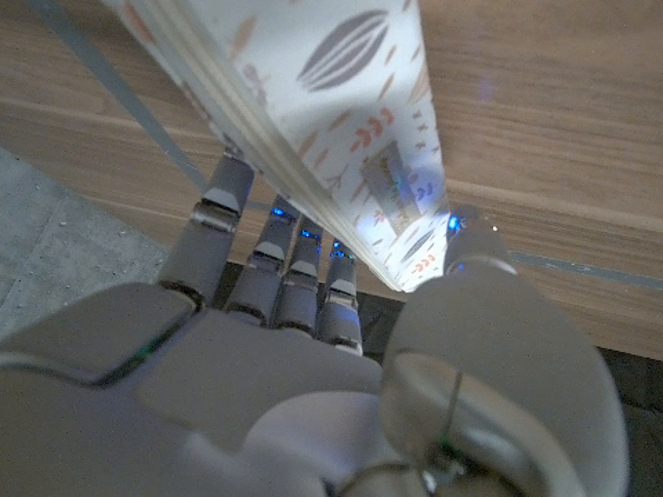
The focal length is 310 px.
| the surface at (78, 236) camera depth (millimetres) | 437 |
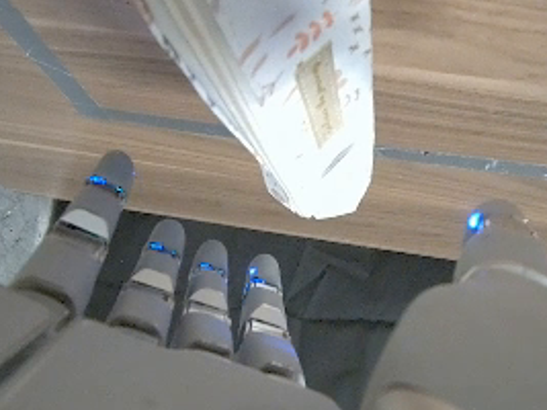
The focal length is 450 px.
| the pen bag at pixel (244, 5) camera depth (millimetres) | 108 |
